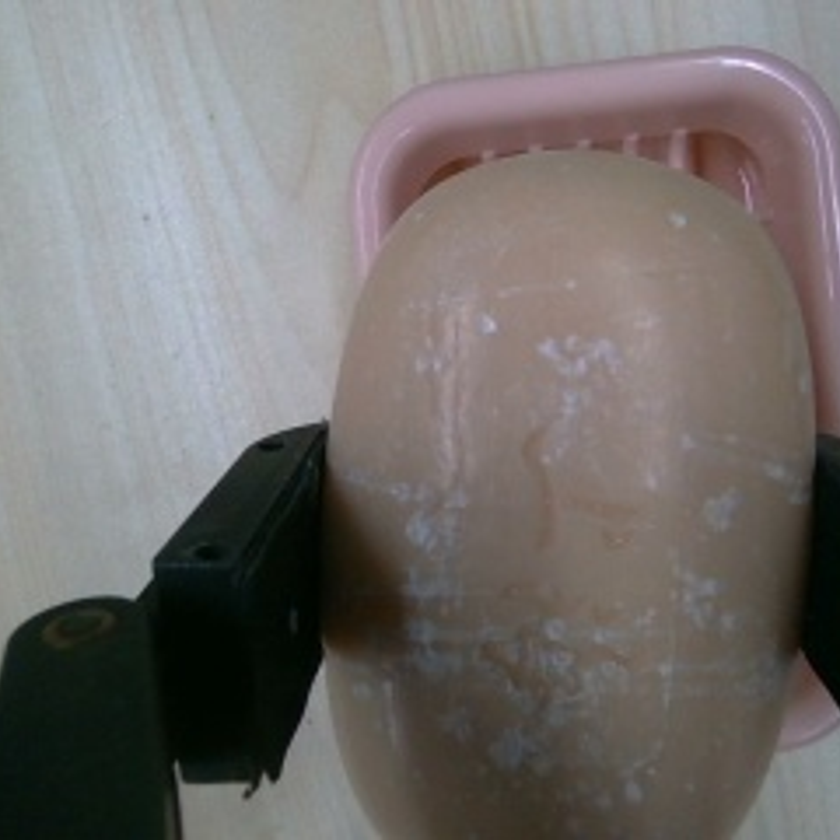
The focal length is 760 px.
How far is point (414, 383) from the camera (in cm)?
7.0
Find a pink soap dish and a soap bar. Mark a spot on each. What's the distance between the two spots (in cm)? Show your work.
Pink soap dish: at (719, 113), depth ≈ 12.5 cm
Soap bar: at (568, 460), depth ≈ 6.5 cm
Difference in the image plane ≈ 6.3 cm
Depth difference = 12.5 − 6.5 = 6.0 cm
Distance = √(difference in the image plane² + depth difference²) = √(6.3² + 6.0²) = 8.7 cm
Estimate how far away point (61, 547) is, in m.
0.169
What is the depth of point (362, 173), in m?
0.127
